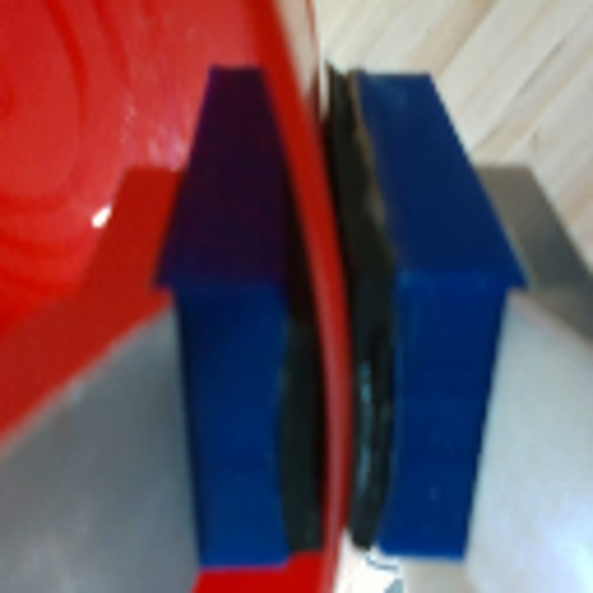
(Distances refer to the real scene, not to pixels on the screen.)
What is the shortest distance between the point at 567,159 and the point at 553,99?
0.053 meters

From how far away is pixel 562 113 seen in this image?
23.97 inches

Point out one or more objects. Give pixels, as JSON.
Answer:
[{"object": "orange-red bowl", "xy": [118, 187]}]

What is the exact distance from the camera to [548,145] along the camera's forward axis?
619 mm

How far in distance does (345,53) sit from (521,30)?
0.177m

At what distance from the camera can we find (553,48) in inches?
23.18

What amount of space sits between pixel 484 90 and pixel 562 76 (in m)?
0.080

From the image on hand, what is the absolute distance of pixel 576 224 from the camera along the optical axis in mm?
647

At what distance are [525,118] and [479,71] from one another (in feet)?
0.211

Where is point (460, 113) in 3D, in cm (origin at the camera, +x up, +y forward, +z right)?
(14.4, 61.0, 17.3)

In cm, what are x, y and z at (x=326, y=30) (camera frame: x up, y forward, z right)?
(20.3, 58.7, 3.0)

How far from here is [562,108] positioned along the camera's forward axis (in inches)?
23.92

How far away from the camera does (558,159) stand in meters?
0.624

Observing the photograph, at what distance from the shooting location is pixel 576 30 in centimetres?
58.4

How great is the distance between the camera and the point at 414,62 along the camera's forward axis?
59.5 cm
